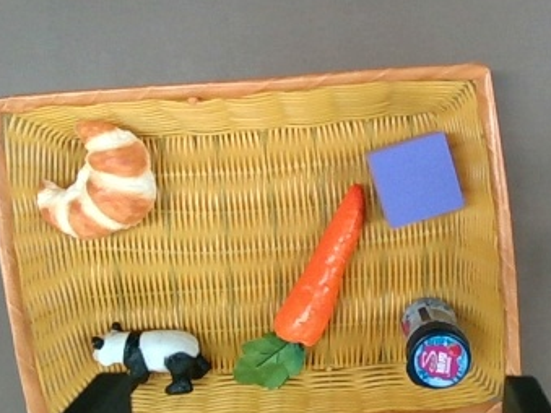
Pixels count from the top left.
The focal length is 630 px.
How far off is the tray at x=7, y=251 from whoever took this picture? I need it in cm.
52.5
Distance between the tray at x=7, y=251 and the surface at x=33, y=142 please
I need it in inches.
3.6
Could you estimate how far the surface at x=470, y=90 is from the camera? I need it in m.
0.478
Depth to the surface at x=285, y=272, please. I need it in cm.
56.1
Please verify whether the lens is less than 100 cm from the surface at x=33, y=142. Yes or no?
yes
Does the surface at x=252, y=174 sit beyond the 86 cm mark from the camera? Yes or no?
no
